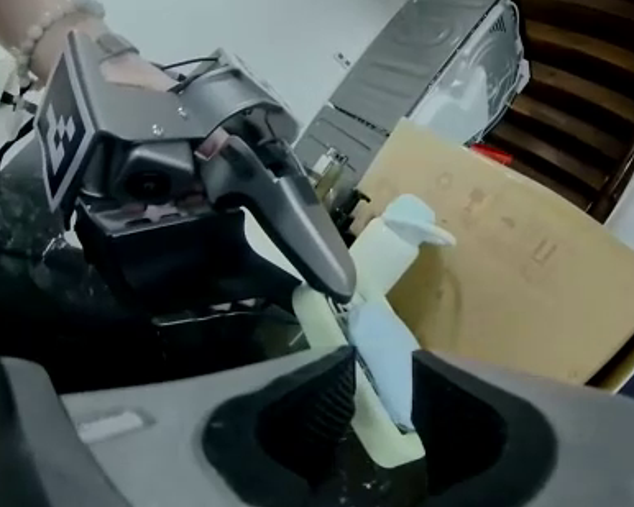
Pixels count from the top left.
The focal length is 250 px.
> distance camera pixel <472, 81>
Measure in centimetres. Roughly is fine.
Roughly 71 cm.
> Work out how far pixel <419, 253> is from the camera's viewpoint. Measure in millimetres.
Roughly 392 mm.
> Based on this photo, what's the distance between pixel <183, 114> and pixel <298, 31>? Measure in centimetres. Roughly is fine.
Roughly 281 cm.
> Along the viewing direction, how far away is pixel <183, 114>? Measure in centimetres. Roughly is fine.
Roughly 11 cm.
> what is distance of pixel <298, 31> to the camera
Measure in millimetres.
Roughly 1955 mm.
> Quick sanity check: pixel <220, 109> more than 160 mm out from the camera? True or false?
False.
